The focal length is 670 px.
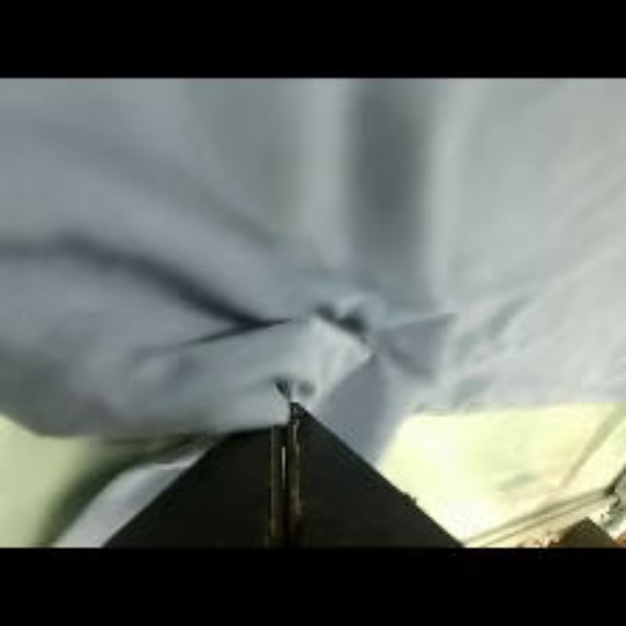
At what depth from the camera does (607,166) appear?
0.995ft

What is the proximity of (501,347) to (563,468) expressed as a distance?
0.925ft

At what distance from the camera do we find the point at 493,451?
17.14 inches

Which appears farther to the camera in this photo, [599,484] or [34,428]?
[599,484]

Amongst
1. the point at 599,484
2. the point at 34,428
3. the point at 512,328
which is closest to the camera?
the point at 34,428

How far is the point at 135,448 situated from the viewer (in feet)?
0.720

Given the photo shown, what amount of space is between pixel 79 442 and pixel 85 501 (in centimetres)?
2.8

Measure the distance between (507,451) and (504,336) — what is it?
149 mm

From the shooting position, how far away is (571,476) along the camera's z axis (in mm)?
596

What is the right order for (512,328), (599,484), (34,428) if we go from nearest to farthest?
1. (34,428)
2. (512,328)
3. (599,484)

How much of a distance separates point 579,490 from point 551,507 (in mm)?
46

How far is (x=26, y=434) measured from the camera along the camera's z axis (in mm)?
190

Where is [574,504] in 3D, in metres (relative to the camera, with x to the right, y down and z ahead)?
(0.278, 0.177, 0.659)

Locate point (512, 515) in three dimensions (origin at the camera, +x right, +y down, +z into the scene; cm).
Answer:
(18.4, 15.9, 55.7)

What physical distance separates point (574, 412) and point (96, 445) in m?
0.390

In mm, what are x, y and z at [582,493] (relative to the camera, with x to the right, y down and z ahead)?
(288, 168, 664)

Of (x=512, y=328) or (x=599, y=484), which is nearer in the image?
(x=512, y=328)

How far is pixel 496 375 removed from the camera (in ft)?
1.154

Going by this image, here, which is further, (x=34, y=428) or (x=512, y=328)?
(x=512, y=328)

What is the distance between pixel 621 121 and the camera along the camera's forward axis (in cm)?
28.8

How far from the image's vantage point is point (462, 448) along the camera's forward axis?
0.399m

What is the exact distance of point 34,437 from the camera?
0.632 ft

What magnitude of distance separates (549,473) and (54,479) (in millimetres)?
452
